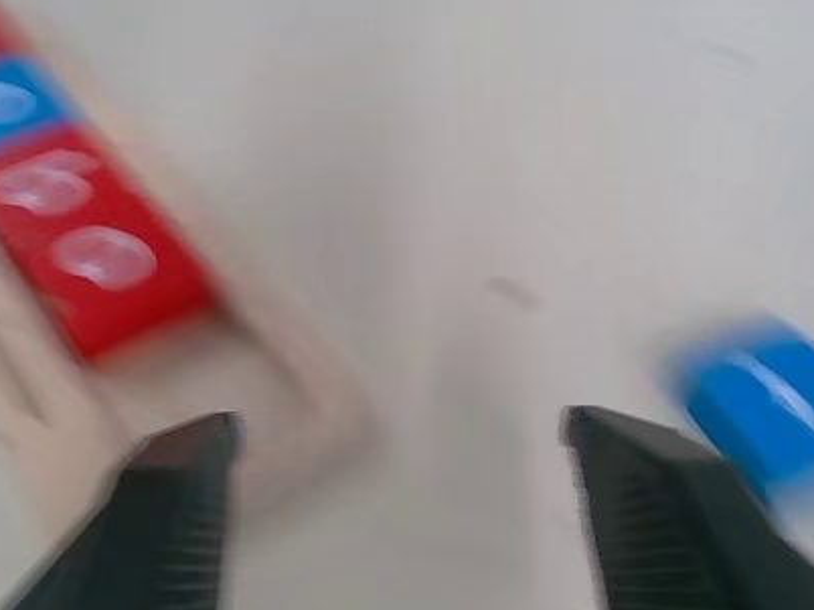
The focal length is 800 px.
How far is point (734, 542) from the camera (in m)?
0.07
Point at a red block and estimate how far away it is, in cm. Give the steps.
Position in the image: (114, 272)
Endpoints: (26, 276), (143, 195)
Span in the image = sqrt((143 - 26)^2 + (276 - 195)^2) = 142 px
Physical span: about 2.9 cm
Distance = focal length * physical span / span in the image = 800 * 2.9 / 142 = 16.3 cm
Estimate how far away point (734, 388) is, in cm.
14.8
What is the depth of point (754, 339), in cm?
15.7
